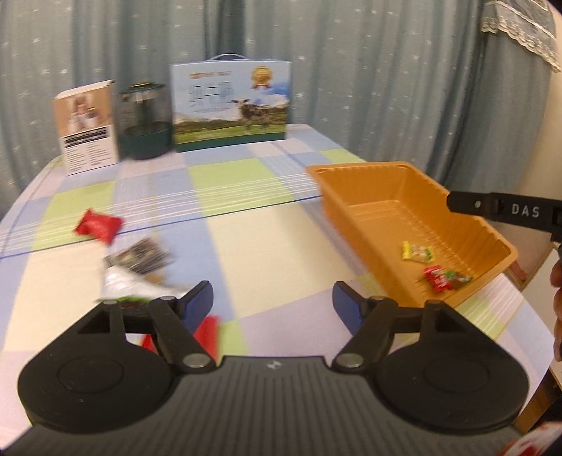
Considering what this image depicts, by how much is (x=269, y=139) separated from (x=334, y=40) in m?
0.463

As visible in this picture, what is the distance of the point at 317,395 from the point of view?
4.8 cm

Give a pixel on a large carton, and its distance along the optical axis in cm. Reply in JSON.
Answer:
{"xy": [230, 102], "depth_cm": 53.9}

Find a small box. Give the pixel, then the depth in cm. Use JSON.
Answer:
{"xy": [88, 130], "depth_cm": 43.3}

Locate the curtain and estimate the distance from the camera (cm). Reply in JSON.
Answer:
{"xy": [316, 70], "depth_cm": 76.5}

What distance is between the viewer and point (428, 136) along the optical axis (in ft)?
3.322

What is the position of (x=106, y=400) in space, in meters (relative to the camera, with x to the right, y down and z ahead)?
(-0.037, 0.039, 0.039)

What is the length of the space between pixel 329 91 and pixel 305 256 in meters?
0.727

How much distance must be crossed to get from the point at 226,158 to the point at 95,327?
0.499 meters

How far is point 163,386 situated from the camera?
0.048 metres

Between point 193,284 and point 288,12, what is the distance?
0.798m

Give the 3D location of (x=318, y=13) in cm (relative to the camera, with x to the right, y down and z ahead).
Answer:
(14.1, -66.8, 63.5)

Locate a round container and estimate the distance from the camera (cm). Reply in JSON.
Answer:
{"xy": [144, 123], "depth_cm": 48.9}

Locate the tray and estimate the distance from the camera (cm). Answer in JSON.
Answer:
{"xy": [431, 198], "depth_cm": 37.3}

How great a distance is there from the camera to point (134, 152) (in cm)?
50.5

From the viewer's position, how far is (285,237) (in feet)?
1.135

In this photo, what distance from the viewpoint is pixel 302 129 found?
0.732 meters

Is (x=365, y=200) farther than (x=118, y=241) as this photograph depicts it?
Yes

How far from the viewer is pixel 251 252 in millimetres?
320

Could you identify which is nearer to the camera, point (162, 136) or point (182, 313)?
point (182, 313)

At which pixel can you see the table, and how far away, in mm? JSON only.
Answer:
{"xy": [246, 239], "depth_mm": 339}

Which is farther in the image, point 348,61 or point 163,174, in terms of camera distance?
point 348,61

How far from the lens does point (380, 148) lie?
112.9 cm
